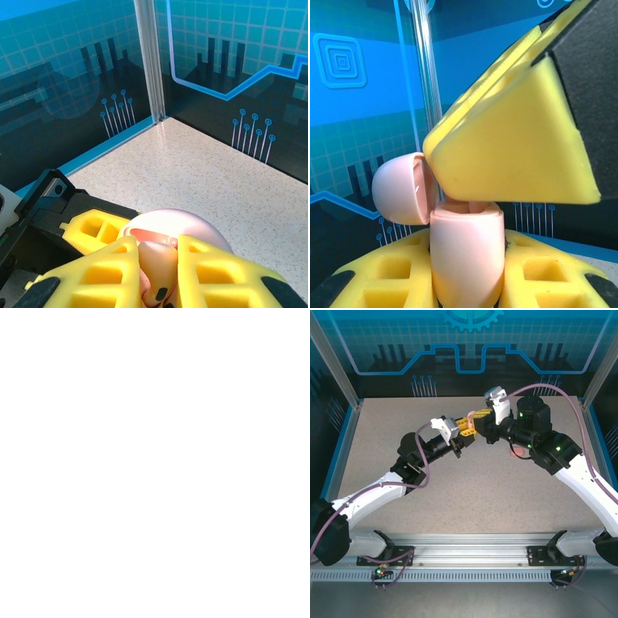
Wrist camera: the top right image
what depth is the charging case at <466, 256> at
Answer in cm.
6.2 cm
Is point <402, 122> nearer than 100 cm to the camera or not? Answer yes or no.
Yes
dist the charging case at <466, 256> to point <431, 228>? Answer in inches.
0.5 in
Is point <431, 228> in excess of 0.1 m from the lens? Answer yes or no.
No
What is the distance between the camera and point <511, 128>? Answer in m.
0.055 m
